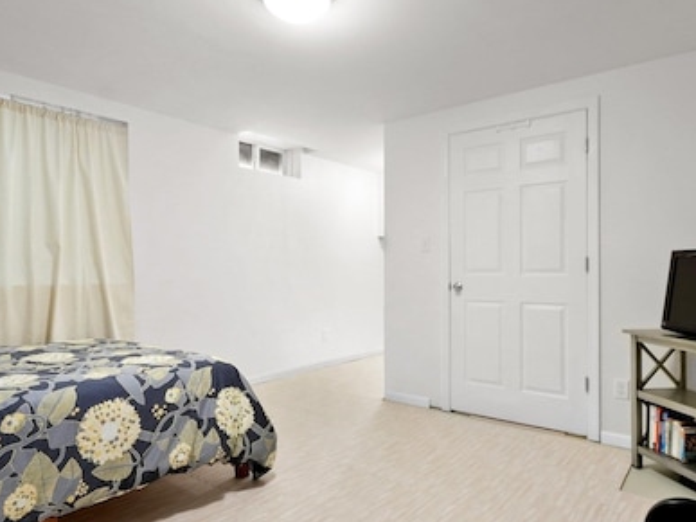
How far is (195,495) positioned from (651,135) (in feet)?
10.7

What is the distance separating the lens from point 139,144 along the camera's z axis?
12.2ft

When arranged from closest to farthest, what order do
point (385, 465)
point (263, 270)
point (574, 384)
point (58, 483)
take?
point (58, 483) → point (385, 465) → point (574, 384) → point (263, 270)

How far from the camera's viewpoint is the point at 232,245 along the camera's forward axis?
4.42 metres

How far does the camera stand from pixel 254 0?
2.29 metres

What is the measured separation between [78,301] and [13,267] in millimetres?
458

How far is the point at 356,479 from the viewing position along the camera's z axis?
2.55 m

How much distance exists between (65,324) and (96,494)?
170 cm

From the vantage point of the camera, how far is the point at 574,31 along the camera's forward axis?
2.67m

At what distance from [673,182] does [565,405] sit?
5.02ft

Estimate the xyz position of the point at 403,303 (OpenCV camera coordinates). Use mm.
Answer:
(453, 355, 4112)

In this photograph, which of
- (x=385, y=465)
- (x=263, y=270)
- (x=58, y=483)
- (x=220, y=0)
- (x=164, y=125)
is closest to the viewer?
(x=58, y=483)

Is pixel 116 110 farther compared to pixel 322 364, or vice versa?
pixel 322 364

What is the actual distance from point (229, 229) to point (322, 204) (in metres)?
1.36

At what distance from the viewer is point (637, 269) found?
3.08m

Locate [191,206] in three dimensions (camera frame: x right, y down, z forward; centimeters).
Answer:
(-133, -46, 409)

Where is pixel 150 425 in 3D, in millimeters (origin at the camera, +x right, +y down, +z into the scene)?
(-870, 720, 2083)

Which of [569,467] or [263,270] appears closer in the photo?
[569,467]

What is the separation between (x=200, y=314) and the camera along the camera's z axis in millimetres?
4117

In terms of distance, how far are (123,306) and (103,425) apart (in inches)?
70.0

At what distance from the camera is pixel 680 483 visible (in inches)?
101

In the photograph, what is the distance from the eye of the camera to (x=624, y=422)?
10.1 feet

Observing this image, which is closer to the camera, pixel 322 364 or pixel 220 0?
pixel 220 0
